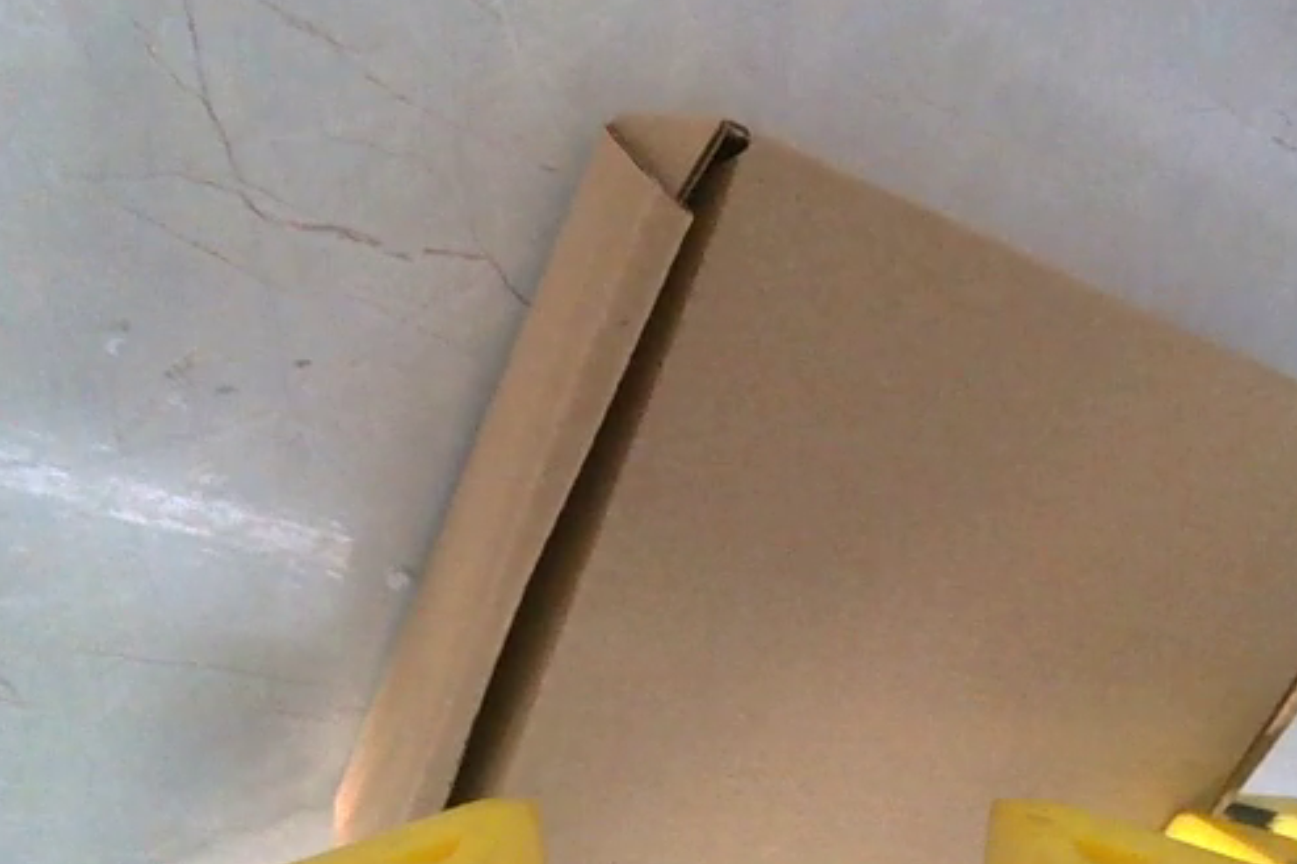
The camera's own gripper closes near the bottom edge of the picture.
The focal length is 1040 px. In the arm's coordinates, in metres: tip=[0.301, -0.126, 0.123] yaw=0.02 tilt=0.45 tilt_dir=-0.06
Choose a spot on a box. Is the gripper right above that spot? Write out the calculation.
Box: at (859, 529)
Spot straight below the gripper: (561, 517)
Offset right in the image ≈ 0.046 m
Offset up in the image ≈ -0.012 m
Image right, in the arm's axes = (cos(yaw), sin(yaw)) = (cos(0.02), sin(0.02)) = (1.000, 0.020)
Image up, in the arm's axes = (-sin(yaw), cos(yaw)) = (-0.020, 1.000)
Move = offset right * image right + offset up * image up = 0.046 * (1.000, 0.020) + (-0.012) * (-0.020, 1.000) = (0.046, -0.011) m
Target = tip + move = (0.301, -0.126) + (0.046, -0.011) = (0.347, -0.137) m
Distance to move = sqrt(0.046^2 + (-0.011)^2) = 0.047 m
Lined up (within 0.02 m)? 0.047 >= 0.02, so no
